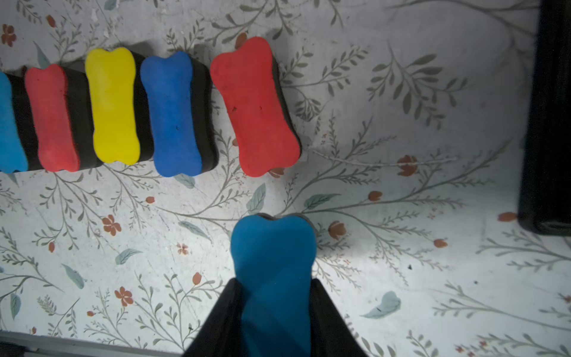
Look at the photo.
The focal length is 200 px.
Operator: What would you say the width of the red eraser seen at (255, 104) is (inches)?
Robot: 1.3
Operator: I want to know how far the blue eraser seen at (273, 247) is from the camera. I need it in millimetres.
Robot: 84
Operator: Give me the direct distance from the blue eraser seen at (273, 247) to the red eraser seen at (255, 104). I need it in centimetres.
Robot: 7.3
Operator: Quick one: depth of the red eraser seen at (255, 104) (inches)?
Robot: 4.5
